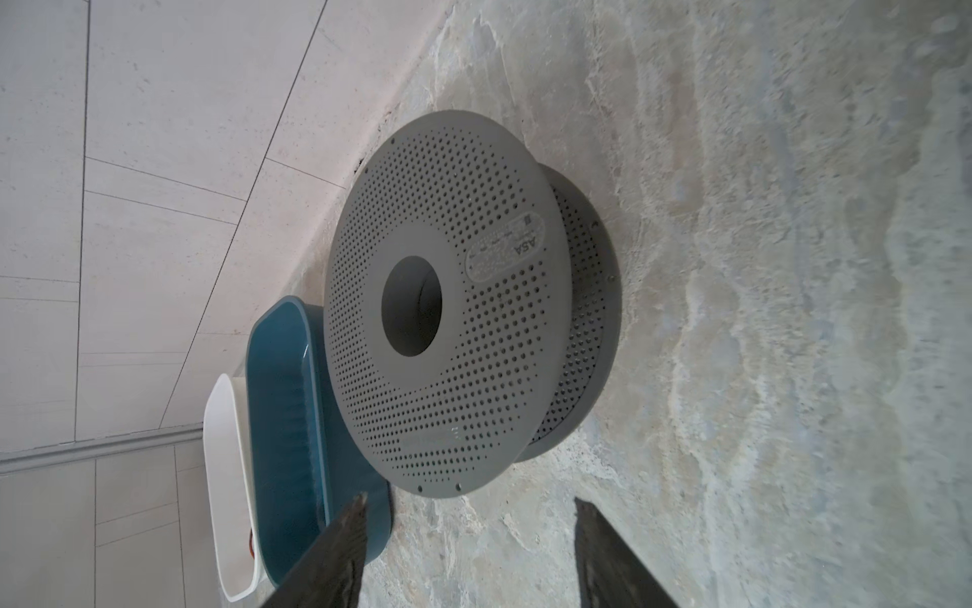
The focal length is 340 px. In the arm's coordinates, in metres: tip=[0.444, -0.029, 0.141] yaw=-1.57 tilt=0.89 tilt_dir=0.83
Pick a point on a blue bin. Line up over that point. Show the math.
Blue bin: at (288, 395)
Spot straight below the gripper: (618, 440)
Error right in the image ≈ -0.376 m
Error up in the image ≈ 0.001 m
Image right, in the arm's axes = (cos(yaw), sin(yaw)) = (cos(-1.57), sin(-1.57)) = (0.001, -1.000)
Image up, in the arm's axes = (-sin(yaw), cos(yaw)) = (1.000, 0.001)
Move = error right * image right + error up * image up = -0.376 * (0.001, -1.000) + 0.001 * (1.000, 0.001) = (0.001, 0.376) m
New position = tip + move = (0.444, -0.029) + (0.001, 0.376) = (0.445, 0.347) m
Length of the move = sqrt(0.001^2 + 0.376^2) = 0.376 m
Lined up to begin with (within 0.02 m)? 0.376 >= 0.02, so no
